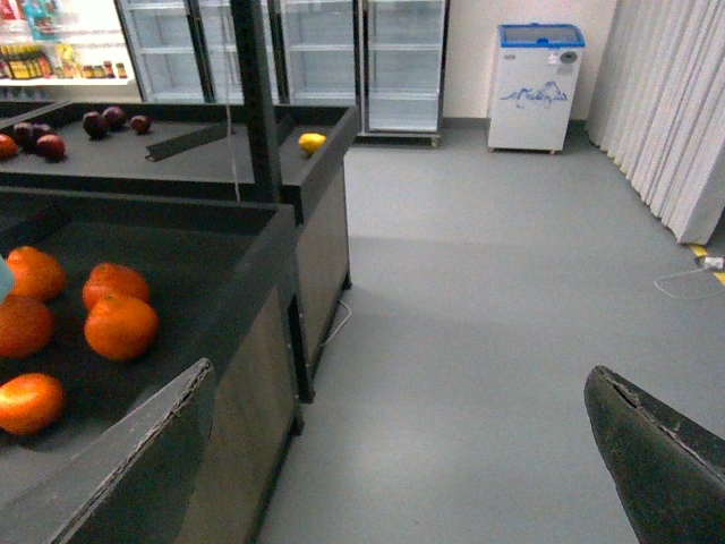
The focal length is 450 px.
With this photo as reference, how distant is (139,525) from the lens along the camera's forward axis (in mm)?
73

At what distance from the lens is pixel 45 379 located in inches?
23.46

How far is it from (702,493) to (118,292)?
79.4 centimetres

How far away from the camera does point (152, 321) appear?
691 mm

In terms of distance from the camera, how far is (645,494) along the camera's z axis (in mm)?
82

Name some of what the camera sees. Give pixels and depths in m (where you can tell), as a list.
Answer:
- fruit table (148,209)
- tangerines (119,323): 0.653 m

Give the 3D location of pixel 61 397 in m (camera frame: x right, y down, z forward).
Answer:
(-0.400, 0.159, 0.593)

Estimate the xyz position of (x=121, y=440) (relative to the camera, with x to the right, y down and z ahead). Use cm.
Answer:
(-3.9, 2.7, 7.3)

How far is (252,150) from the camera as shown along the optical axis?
932mm

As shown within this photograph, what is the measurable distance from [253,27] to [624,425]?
0.913m

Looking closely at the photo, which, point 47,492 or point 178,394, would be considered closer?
point 47,492

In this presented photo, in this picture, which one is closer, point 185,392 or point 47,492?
point 47,492

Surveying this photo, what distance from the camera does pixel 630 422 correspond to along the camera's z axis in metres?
0.085

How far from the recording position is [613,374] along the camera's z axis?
0.092 metres

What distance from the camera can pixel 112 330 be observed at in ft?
2.127

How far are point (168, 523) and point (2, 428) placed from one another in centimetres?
67.2

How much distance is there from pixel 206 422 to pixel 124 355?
65.4 centimetres
